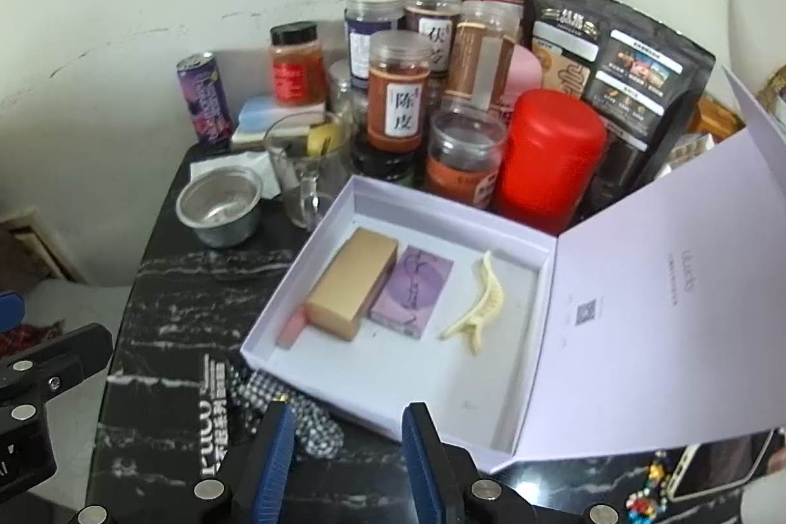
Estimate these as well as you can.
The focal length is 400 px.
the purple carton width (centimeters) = 5
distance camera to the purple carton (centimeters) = 36
